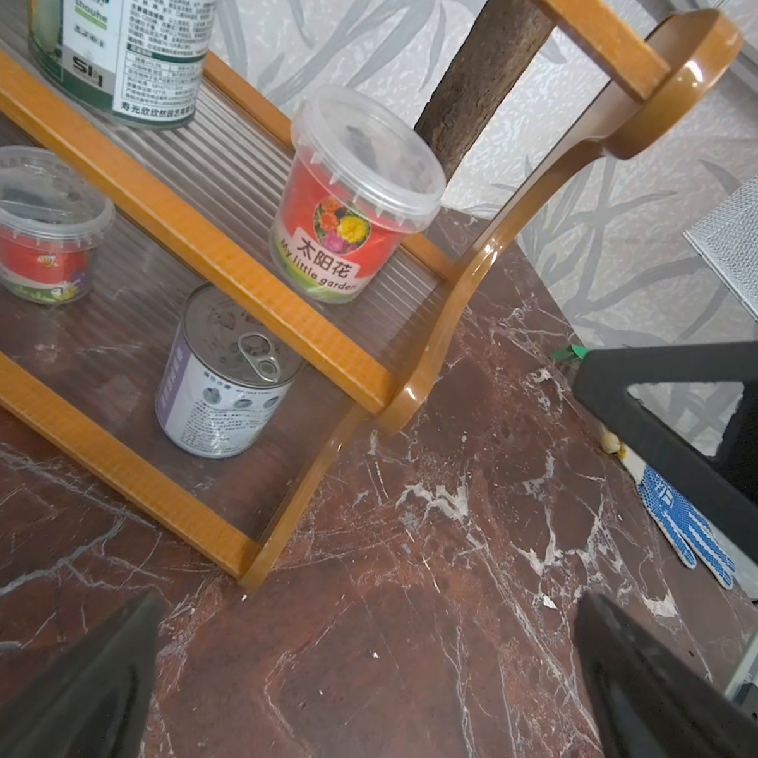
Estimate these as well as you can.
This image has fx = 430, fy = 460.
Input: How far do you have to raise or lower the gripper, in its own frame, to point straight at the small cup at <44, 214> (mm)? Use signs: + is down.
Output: -56
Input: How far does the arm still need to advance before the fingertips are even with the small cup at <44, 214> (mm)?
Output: 196
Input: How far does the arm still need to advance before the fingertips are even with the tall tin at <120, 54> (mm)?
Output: 156
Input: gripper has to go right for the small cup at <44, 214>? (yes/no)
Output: No.
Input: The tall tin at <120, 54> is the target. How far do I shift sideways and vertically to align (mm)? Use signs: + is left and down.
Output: [103, -121]
